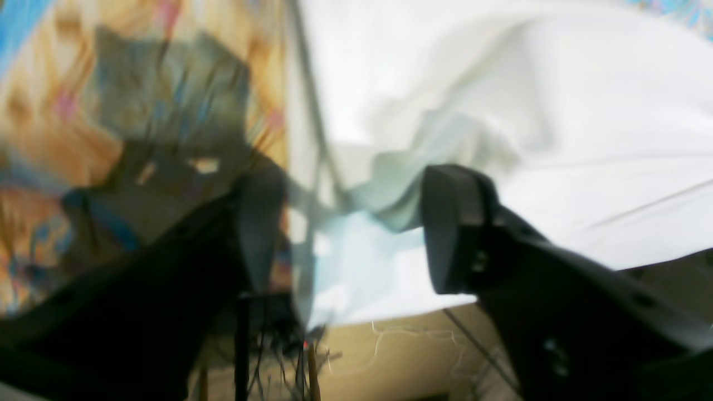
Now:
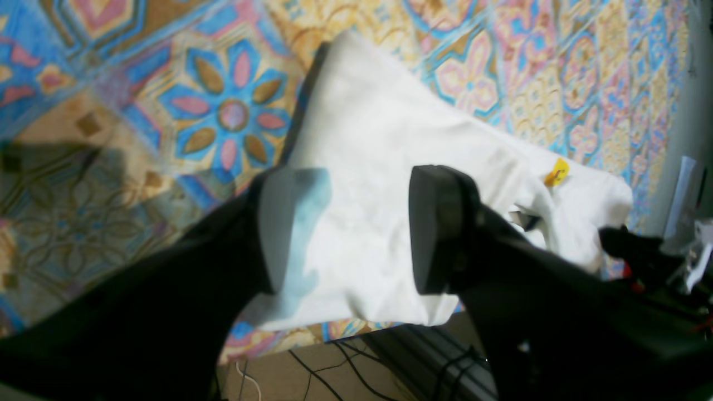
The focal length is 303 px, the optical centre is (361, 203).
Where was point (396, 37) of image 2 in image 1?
out of view
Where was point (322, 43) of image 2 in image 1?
out of view
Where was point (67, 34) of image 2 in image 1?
out of view
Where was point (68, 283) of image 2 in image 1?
[171, 187]
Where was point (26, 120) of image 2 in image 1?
out of view
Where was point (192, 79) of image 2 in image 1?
out of view
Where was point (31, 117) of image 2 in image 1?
out of view
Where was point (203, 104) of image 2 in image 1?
out of view
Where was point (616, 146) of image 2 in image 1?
out of view
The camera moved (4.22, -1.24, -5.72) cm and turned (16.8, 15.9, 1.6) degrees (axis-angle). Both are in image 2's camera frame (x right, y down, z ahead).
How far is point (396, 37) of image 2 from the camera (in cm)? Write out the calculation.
Match in image 1: out of view, so can't triangulate
Depth by eye: about 20.9 cm
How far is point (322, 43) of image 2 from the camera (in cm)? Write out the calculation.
Match in image 1: out of view, so can't triangulate
Depth by eye: about 18.3 cm
